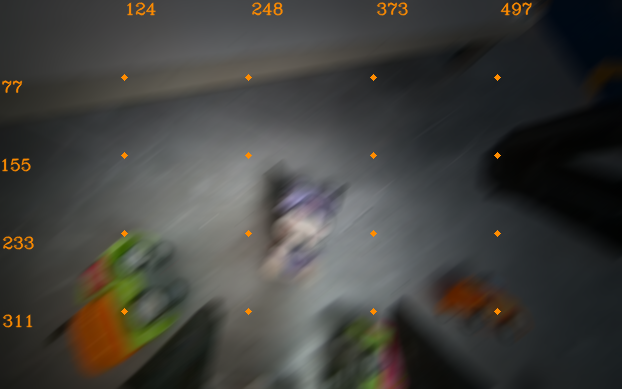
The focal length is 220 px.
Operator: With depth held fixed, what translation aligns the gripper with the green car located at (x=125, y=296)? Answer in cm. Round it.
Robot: left by 8, up by 0
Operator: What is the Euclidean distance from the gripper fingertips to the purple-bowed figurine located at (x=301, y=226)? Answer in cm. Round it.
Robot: 4
